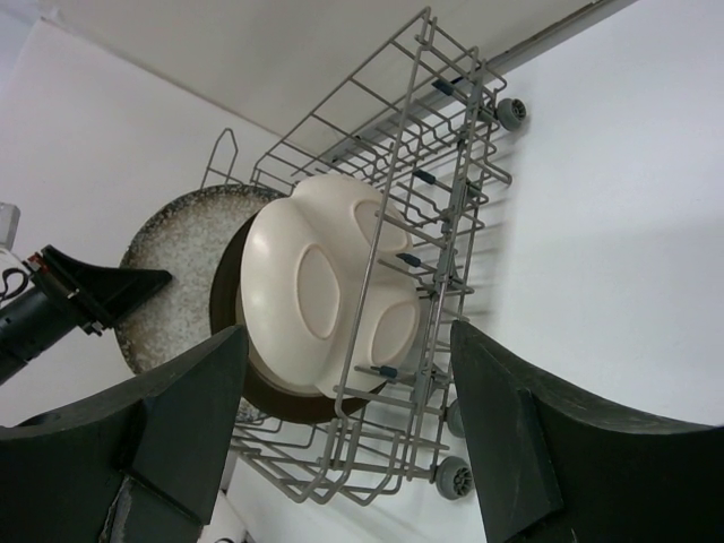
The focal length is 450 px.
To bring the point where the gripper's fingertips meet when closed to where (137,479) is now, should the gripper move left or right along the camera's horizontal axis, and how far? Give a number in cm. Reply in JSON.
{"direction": "left", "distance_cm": 3.5}

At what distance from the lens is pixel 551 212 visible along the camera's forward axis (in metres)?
0.428

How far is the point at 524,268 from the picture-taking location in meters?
0.432

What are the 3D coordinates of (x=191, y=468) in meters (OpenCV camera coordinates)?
(-0.039, 0.044, 0.101)

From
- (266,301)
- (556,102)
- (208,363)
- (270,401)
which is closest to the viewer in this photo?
(208,363)

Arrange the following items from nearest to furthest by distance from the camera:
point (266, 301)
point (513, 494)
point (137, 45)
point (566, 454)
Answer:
point (566, 454), point (513, 494), point (266, 301), point (137, 45)

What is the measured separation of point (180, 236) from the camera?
0.495m

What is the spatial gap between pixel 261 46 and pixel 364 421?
1.933 feet

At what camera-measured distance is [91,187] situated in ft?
2.615

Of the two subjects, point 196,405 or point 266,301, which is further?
point 266,301

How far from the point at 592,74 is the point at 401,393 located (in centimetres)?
38.7

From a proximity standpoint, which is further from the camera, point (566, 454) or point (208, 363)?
point (208, 363)

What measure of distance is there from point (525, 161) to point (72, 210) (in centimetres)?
75.2

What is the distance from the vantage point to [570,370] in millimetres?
357

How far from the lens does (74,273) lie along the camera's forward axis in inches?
17.32

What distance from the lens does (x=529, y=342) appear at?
0.399m

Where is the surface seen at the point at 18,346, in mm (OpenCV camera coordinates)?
(-323, 67, 414)

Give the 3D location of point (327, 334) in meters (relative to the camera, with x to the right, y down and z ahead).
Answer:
(-0.030, 0.048, 0.365)

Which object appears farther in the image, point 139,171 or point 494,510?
point 139,171

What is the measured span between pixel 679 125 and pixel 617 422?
384 millimetres

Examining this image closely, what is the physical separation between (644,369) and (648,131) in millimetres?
200

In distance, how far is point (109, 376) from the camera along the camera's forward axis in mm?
806

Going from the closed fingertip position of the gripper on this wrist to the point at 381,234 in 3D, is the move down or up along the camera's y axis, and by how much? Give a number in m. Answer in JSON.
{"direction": "up", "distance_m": 0.056}

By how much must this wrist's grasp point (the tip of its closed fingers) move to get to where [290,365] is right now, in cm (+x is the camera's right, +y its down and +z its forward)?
(-5.5, 5.5, 21.4)

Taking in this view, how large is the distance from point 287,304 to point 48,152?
0.687m

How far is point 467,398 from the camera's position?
0.126m

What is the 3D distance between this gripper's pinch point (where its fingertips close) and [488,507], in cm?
6.6
